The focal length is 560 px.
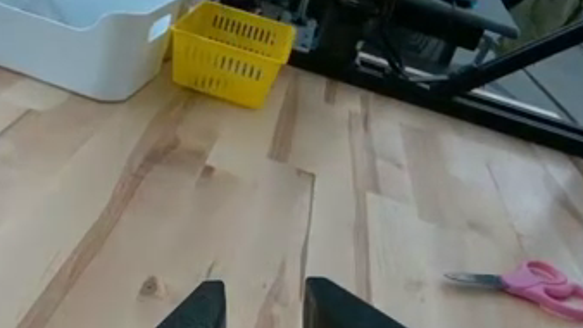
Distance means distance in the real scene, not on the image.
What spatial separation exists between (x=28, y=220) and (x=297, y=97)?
37.3 cm

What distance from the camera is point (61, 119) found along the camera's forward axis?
42.3 cm

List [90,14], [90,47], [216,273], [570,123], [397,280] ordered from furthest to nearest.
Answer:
[570,123]
[90,14]
[90,47]
[397,280]
[216,273]

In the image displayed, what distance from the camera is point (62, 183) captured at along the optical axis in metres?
0.35

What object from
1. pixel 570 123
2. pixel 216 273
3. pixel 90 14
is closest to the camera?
pixel 216 273

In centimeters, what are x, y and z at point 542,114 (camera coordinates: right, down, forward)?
(32.0, -6.2, 77.9)

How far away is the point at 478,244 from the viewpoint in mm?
461

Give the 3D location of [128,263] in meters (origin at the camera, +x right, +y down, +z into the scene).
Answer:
(-0.093, 0.056, 0.306)

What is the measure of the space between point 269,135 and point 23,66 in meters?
0.23

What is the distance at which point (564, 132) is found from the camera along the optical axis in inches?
29.61

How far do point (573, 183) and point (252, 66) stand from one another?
0.38 meters

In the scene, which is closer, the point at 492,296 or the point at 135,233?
the point at 135,233

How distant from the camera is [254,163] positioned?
461mm

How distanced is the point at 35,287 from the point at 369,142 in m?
0.38

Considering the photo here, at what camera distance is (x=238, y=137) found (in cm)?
49.5

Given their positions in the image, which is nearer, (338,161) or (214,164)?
(214,164)

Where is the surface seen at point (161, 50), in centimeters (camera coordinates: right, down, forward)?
(-12.6, -10.8, 53.1)

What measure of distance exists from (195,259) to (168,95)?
241 mm

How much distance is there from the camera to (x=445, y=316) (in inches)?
14.17

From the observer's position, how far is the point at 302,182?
460mm

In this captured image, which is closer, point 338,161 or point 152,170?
point 152,170

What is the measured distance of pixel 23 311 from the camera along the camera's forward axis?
251mm

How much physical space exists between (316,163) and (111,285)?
0.818ft
